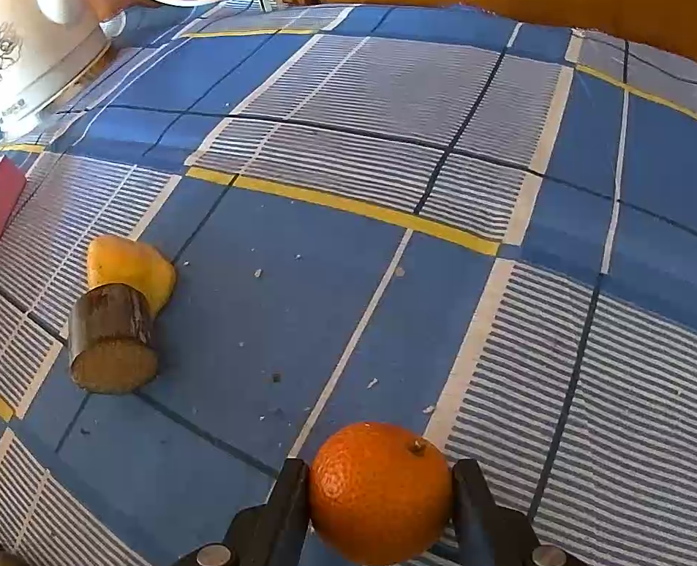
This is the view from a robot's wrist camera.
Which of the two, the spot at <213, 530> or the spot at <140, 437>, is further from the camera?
The spot at <140, 437>

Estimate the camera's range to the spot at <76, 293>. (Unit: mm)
Approximately 198 mm

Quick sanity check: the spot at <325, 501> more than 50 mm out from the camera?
Yes

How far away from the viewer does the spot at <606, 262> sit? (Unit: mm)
Approximately 155 mm

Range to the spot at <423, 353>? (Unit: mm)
Approximately 150 mm

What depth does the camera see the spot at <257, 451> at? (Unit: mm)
Approximately 140 mm

